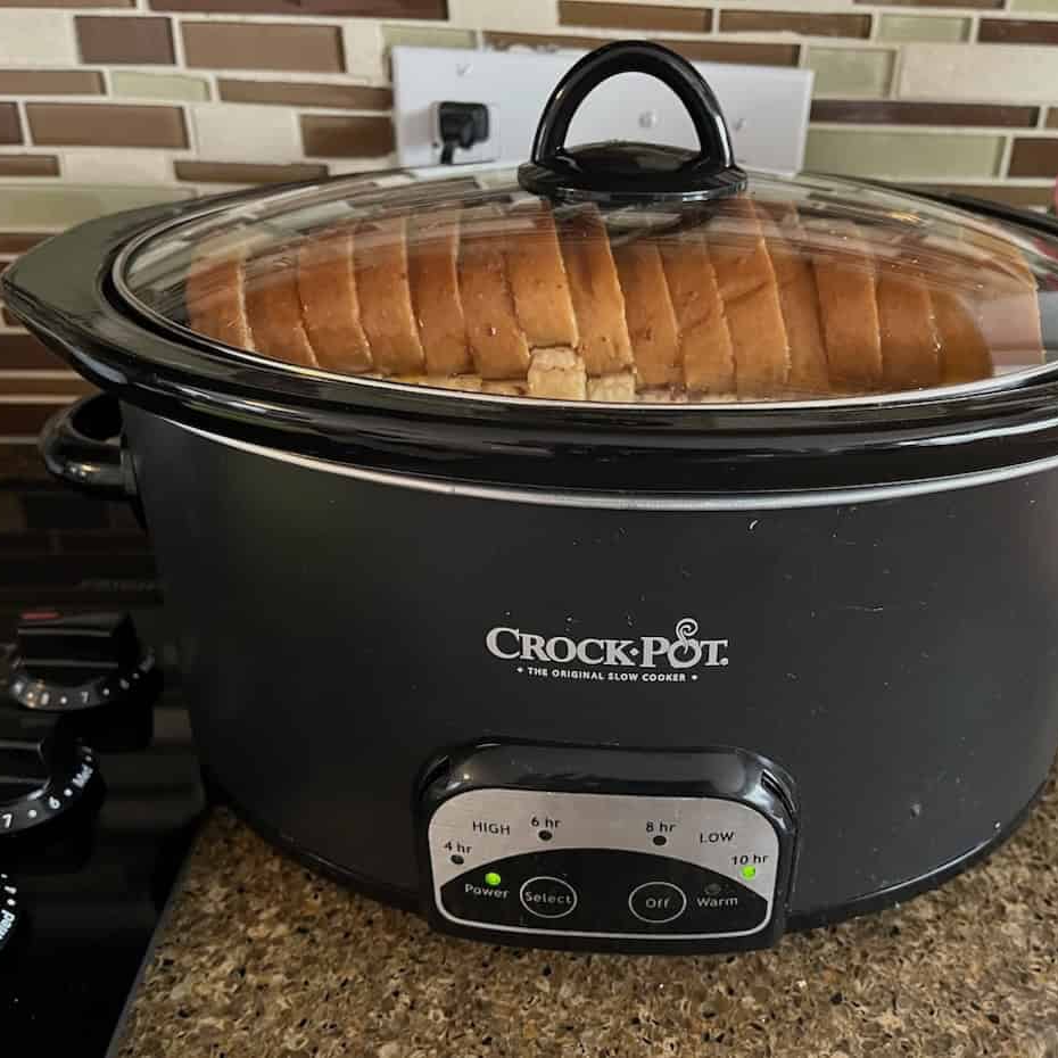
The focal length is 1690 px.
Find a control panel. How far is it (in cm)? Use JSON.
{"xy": [606, 846], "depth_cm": 50.7}
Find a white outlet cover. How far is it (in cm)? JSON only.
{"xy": [602, 112], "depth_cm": 74.7}
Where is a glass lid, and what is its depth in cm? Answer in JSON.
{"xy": [629, 286], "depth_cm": 52.6}
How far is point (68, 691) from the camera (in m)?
0.640
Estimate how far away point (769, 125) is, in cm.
77.0
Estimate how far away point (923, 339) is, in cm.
51.7
